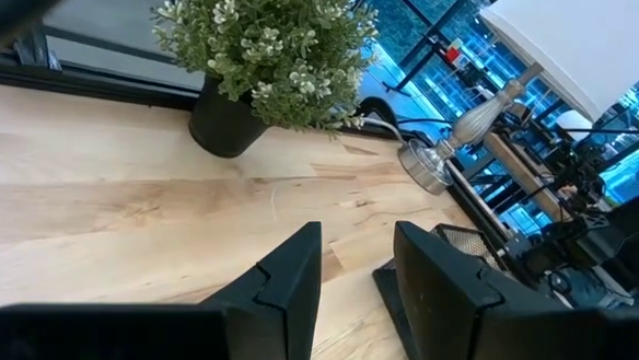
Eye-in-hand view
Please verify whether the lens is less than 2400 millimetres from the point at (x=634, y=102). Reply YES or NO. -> NO.
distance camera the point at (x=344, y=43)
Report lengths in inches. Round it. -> 11 inches.
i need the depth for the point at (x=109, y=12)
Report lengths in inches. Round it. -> 76 inches.
